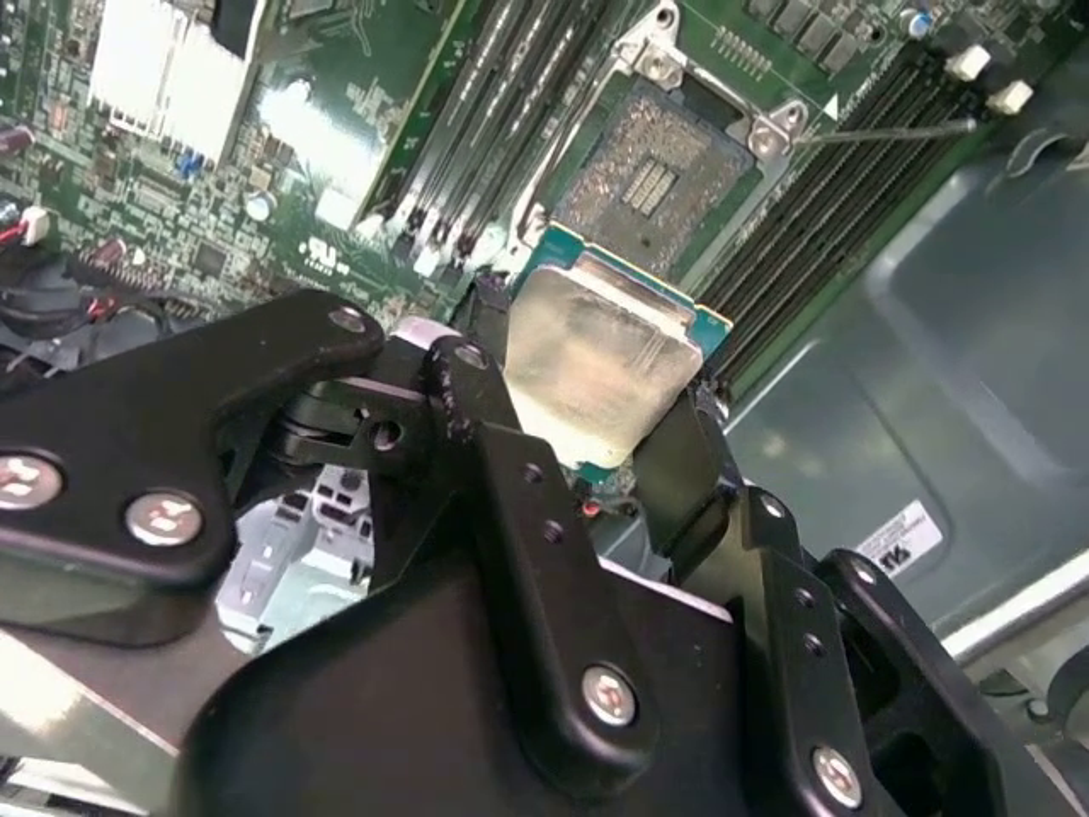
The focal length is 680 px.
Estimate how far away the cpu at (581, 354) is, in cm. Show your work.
Physical size ~ 4.1 cm
Edge pixels: (509, 312), (669, 406)
Size in the image = sqrt((669 - 509)**2 + (406 - 312)**2) = 186 px
Distance = focal length * physical size / size in the image = 680 * 4.1 / 186 = 15.0 cm
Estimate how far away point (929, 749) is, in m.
0.088
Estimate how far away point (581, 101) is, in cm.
22.8
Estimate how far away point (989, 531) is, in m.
0.173
